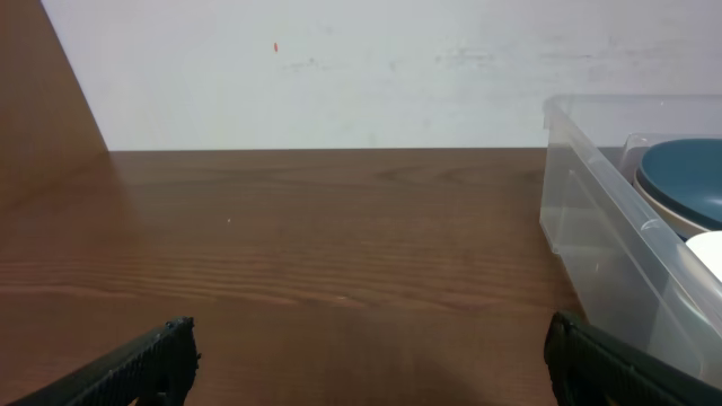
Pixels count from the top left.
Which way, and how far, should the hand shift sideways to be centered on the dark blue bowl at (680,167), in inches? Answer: Right: 12.3 inches
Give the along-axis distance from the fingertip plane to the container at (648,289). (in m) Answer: 0.085 meters
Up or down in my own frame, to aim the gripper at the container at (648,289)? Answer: Down
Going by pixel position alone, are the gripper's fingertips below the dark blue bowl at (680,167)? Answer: Yes
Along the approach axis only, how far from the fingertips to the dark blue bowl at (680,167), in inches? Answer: 10.5 inches
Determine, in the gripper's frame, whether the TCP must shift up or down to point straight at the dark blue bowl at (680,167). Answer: Down
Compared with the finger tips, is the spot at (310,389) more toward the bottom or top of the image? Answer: Bottom
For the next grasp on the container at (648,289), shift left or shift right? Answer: Right
